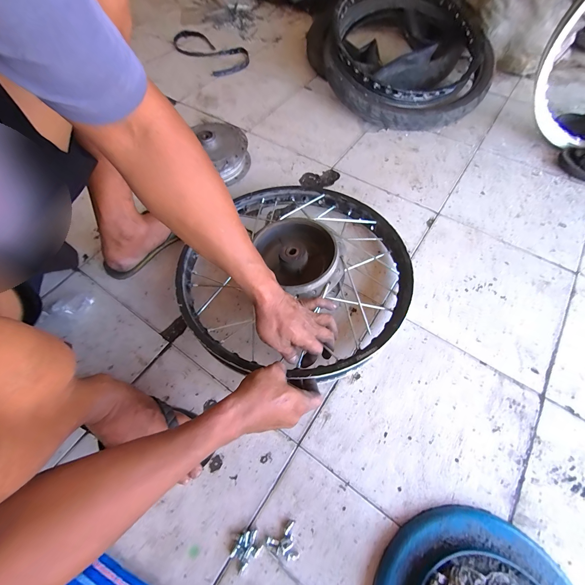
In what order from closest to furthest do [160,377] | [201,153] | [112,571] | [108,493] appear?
[108,493], [201,153], [112,571], [160,377]

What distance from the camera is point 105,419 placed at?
1.264 feet

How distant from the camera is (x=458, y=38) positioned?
900mm

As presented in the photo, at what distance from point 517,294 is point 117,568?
2.626 feet

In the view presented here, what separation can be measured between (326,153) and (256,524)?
836mm

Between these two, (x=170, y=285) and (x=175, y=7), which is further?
(x=175, y=7)

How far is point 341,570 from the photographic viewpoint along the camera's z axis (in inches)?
14.41

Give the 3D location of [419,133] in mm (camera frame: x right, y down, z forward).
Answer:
(372, -467, 799)

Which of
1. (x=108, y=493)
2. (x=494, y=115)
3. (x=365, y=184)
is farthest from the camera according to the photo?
(x=494, y=115)

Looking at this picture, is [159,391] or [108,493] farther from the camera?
[159,391]

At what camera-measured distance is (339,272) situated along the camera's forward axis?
0.491 metres

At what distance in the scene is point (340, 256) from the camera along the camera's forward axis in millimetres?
502

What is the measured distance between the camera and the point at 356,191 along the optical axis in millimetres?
703

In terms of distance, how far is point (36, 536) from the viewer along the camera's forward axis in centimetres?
20.4

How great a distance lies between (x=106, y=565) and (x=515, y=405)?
0.654m

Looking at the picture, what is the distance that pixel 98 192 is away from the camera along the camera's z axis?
0.466 m

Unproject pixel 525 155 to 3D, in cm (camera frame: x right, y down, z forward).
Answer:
(64.4, -37.8, 75.4)

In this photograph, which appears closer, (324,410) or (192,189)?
(192,189)

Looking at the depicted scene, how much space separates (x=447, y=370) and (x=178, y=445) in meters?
0.444

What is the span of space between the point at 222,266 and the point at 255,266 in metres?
0.043

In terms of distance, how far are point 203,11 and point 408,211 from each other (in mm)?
1425

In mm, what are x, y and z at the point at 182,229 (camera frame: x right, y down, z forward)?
(-129, -74, 320)

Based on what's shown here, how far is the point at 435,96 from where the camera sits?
0.782m
